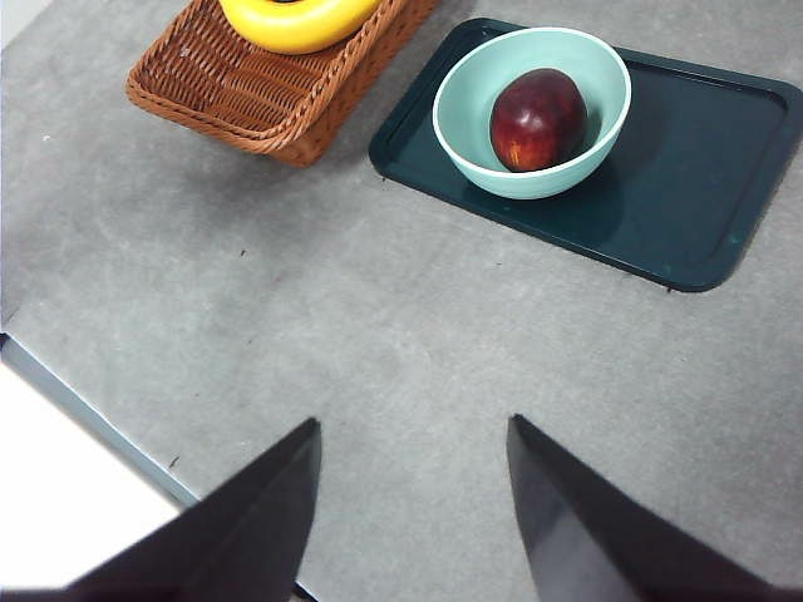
If the dark maroon plum were moved to the opposite side of the gripper, would it then be to the right of the gripper from the camera's view?
no
When listing objects in order starting from the image's left edge, does the dark maroon plum come after or before the gripper?
after
